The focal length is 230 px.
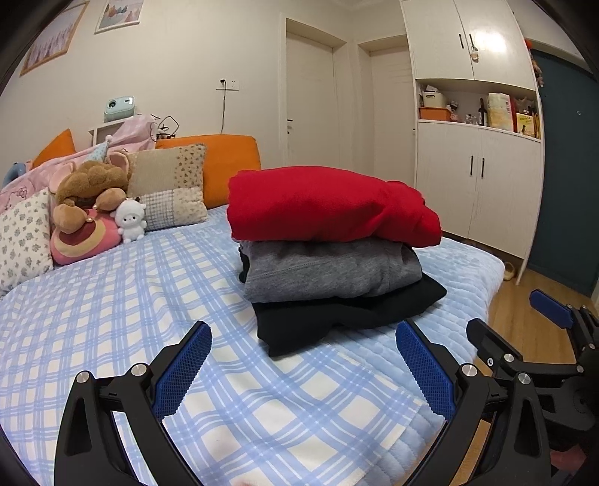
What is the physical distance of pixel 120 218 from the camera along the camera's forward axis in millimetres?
662

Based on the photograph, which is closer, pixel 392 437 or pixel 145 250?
pixel 392 437

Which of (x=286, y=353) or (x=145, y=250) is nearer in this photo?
(x=286, y=353)

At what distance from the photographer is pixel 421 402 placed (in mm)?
170

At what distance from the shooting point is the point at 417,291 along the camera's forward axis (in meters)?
0.279

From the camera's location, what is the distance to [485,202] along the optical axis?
111.0cm

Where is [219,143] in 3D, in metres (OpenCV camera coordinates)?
(-0.434, -0.605, 1.057)

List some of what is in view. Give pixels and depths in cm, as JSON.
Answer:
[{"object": "orange headboard", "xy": [228, 165], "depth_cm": 106.7}, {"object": "blue checked blanket", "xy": [112, 299], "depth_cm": 32.7}]

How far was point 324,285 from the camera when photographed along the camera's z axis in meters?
0.252

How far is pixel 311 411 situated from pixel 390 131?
7.988 ft

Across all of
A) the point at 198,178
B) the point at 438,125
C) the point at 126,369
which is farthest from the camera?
the point at 438,125

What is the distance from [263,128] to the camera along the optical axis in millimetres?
1456

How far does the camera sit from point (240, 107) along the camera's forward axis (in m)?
1.283

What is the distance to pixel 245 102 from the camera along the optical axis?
4.233 feet

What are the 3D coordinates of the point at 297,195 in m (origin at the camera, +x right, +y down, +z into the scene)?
(-0.004, -0.065, 0.234)

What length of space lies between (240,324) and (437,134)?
1.666m

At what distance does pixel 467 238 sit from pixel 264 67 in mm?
1916

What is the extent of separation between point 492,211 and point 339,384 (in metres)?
1.549
